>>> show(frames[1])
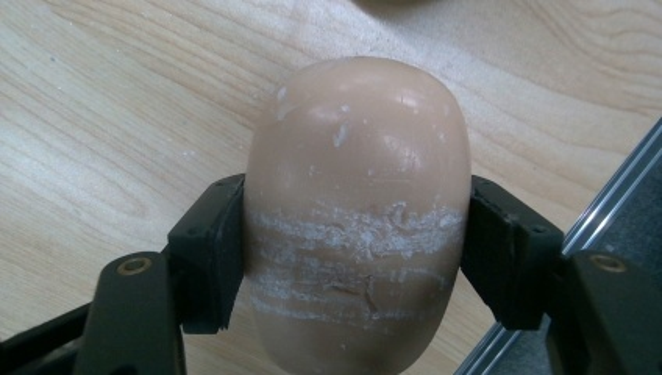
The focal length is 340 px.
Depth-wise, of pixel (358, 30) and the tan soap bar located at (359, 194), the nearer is the tan soap bar located at (359, 194).
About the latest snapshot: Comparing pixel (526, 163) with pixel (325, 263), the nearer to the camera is pixel (325, 263).
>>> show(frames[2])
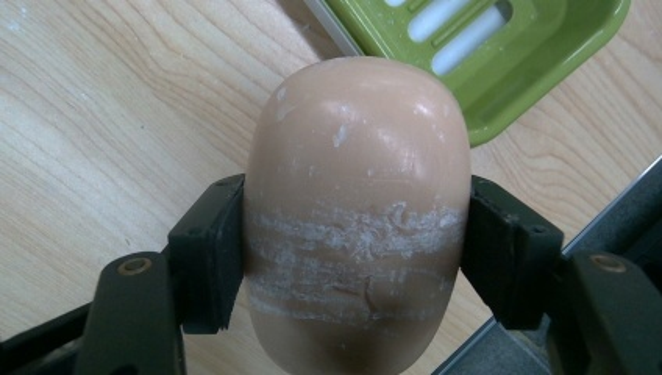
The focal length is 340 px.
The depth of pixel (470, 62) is 14.5 centimeters.
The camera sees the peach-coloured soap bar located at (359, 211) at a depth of 7.1 centimeters.
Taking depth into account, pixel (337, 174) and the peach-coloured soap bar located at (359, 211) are 0.9 centimeters apart.
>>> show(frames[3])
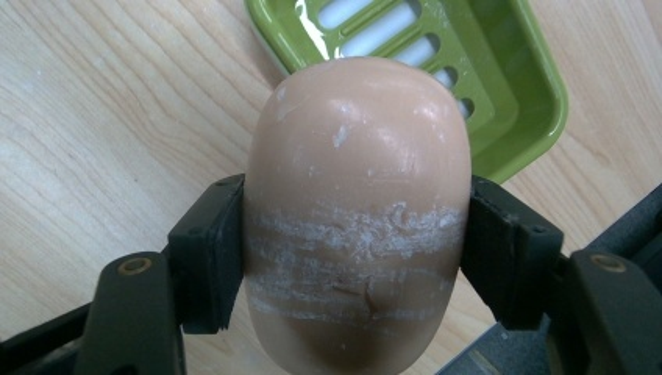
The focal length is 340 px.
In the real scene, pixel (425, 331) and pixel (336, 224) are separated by 3.6 centimeters, point to point.
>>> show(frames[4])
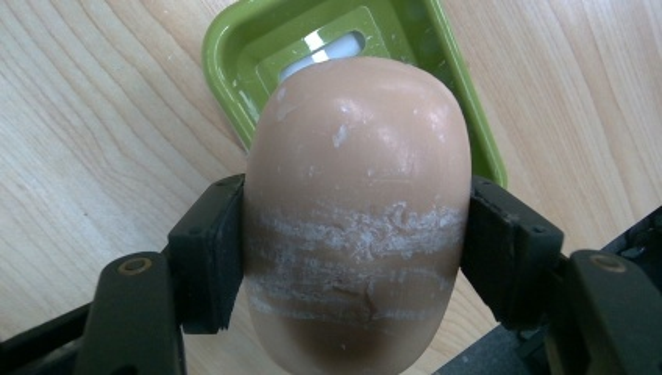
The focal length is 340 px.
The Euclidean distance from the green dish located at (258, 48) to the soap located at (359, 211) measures 10.4 centimeters.
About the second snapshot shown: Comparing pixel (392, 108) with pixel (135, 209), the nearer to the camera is pixel (392, 108).
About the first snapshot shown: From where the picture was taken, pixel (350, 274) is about 7.4 centimeters away.
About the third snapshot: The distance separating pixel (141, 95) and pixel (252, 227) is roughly 10.7 centimeters.
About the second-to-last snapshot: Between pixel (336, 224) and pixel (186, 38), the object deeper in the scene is pixel (186, 38).
